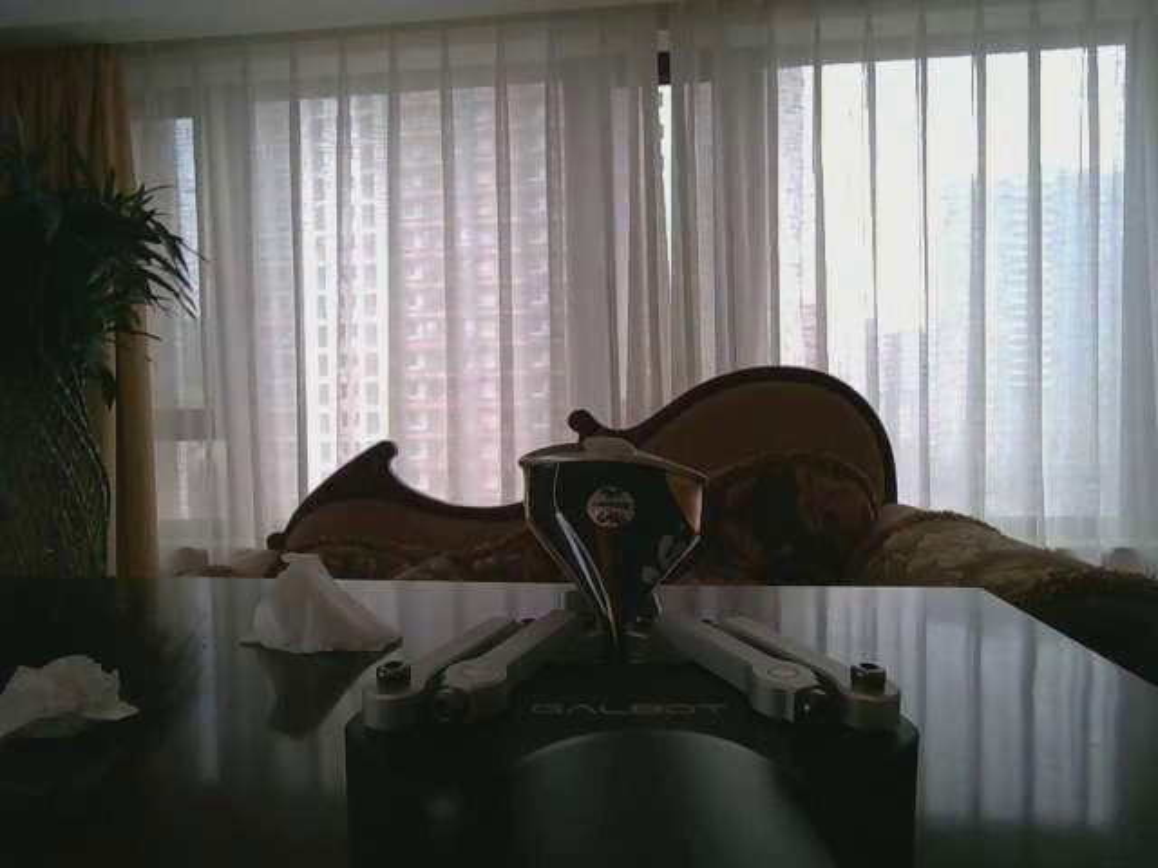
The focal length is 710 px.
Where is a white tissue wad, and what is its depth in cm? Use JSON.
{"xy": [303, 615], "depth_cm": 47.2}
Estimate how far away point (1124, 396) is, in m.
2.283
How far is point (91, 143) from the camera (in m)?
2.481
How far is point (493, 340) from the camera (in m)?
2.495
